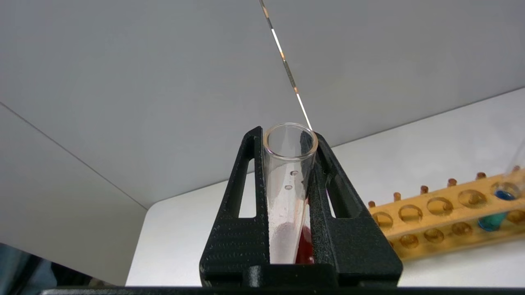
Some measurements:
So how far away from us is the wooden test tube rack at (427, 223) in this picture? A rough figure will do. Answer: 26 cm.
